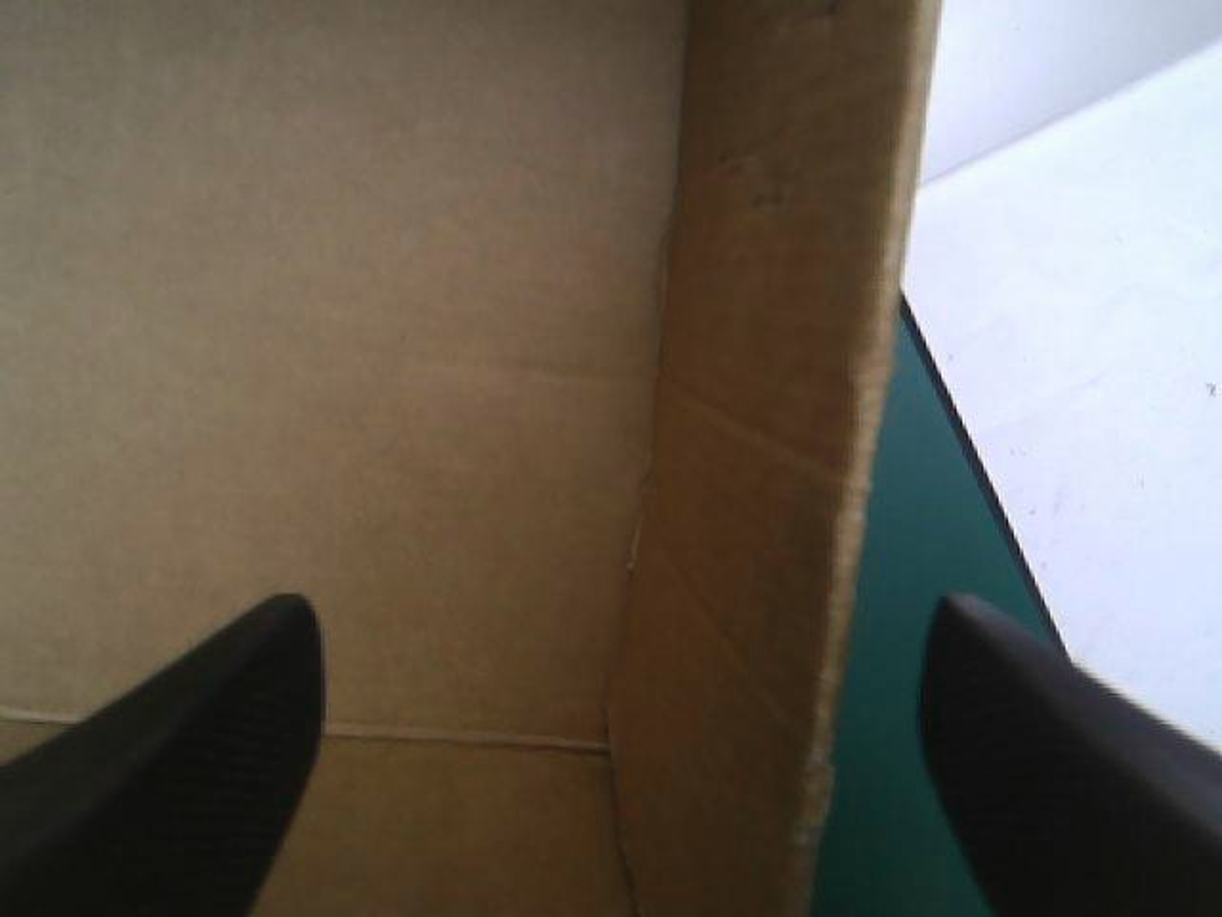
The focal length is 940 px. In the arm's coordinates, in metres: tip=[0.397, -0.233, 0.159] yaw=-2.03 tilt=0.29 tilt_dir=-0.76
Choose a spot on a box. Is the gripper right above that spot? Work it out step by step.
Box: pixel (485, 295)
Where the gripper would land: (580, 530)
Offset right in the image ≈ -0.021 m
Offset up in the image ≈ 0.051 m
Image right, in the arm's axes = (cos(yaw), sin(yaw)) = (cos(-2.03), sin(-2.03)) = (-0.443, -0.896)
Image up, in the arm's axes = (-sin(yaw), cos(yaw)) = (0.896, -0.443)
Move = offset right × image right + offset up × image up = -0.021 × (-0.443, -0.896) + 0.051 × (0.896, -0.443) = (0.055, -0.004) m
Goal = tip + move = (0.397, -0.233) + (0.055, -0.004) = (0.452, -0.237) m
Length of the move = √(0.055² + (-0.004)²) = 0.055 m
Lined up (within 0.02 m)? 0.055 ≥ 0.02, so no
